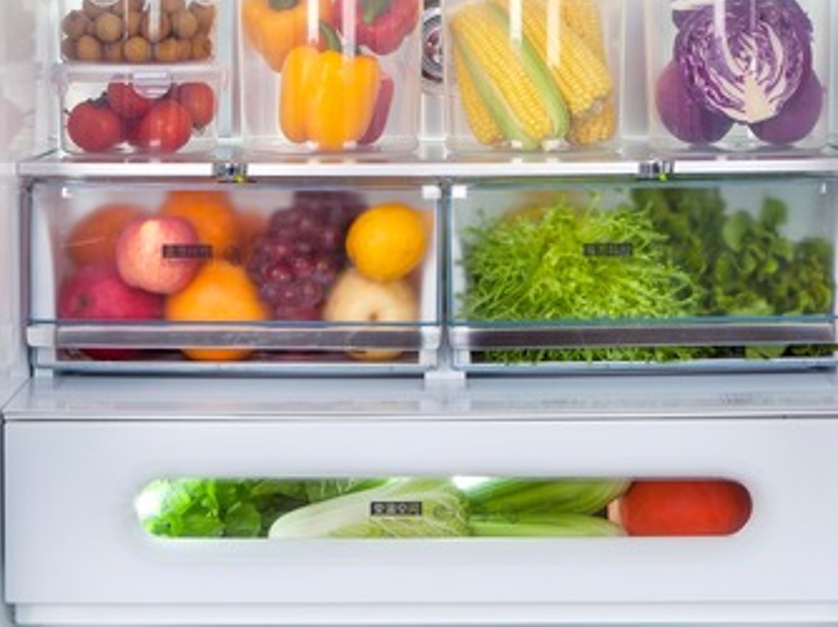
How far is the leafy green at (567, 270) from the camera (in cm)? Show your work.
Edges: (465, 284), (693, 284)
True size ≈ 31.5 cm
Size in the image = 693 − 465 = 228 px
Focal length ≈ 1980 px
Distance = focal length × true size ÷ size in the image = 1980 × 31.5 ÷ 228 = 273.6 cm
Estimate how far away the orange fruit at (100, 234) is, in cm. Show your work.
Edges: (119, 203), (79, 266)
True size ≈ 10.5 cm
Size in the image = √((119 − 79)² + (266 − 203)²) = 75 px
Distance = focal length × true size ÷ size in the image = 1980 × 10.5 ÷ 75 = 277.2 cm
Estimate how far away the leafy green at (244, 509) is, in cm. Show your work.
Edges: (145, 486), (376, 486)
True size ≈ 31.6 cm
Size in the image = 376 − 145 = 231 px
Distance = focal length × true size ÷ size in the image = 1980 × 31.6 ÷ 231 = 270.9 cm
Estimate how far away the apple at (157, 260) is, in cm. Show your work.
Edges: (114, 255), (210, 255)
True size ≈ 13.3 cm
Size in the image = 210 − 114 = 96 px
Distance = focal length × true size ÷ size in the image = 1980 × 13.3 ÷ 96 = 274.3 cm
